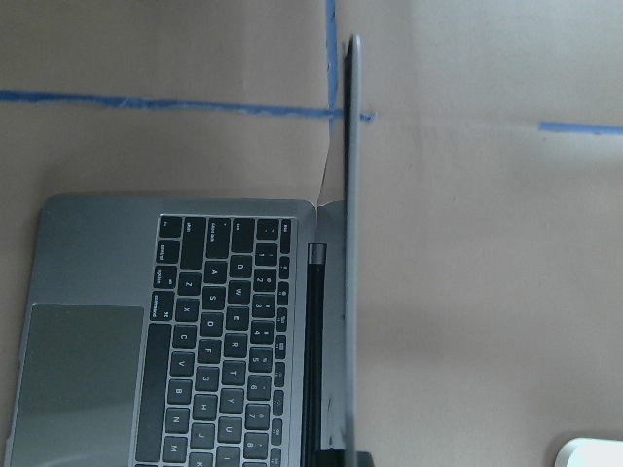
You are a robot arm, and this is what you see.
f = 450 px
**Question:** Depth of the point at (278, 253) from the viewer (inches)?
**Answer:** Maybe 14.1 in.

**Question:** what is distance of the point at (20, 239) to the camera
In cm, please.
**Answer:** Around 35.0 cm.

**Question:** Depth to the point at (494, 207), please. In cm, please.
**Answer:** Close to 42.3 cm.

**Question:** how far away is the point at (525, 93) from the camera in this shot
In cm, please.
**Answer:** 45.3 cm from the camera.

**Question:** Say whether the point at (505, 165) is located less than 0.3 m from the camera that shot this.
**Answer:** no

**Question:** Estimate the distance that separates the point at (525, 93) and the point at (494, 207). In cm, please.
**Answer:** About 12.8 cm, straight-line.

